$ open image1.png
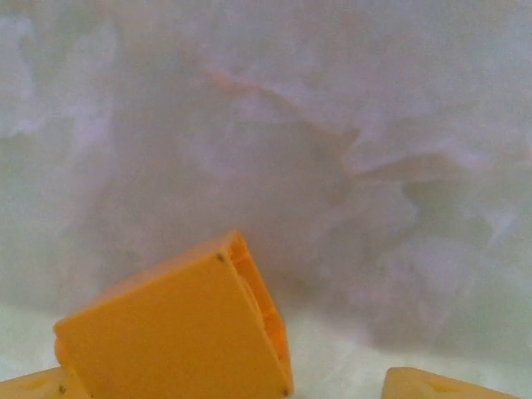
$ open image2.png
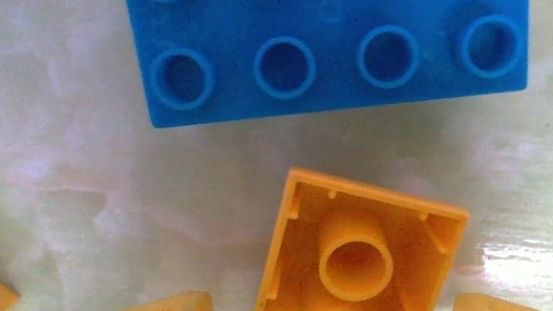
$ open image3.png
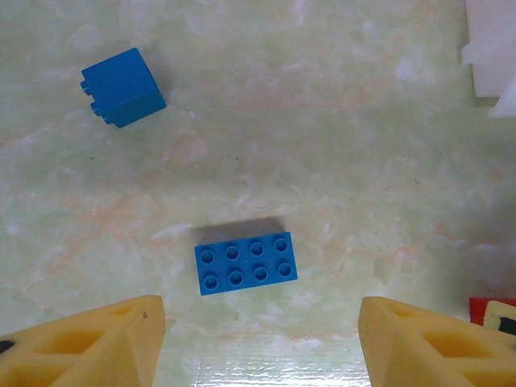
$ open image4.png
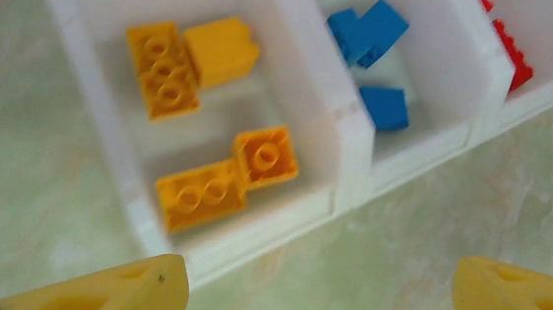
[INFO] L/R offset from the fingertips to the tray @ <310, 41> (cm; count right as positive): -0.7
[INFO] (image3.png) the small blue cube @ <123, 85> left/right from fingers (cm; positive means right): -9.0
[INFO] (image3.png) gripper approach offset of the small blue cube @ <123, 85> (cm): 13.9
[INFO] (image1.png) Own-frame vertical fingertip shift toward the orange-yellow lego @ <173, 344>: up
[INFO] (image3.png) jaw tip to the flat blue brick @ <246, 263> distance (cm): 11.2
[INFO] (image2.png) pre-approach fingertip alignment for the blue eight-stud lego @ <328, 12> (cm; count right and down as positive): [-0.1, -6.1]
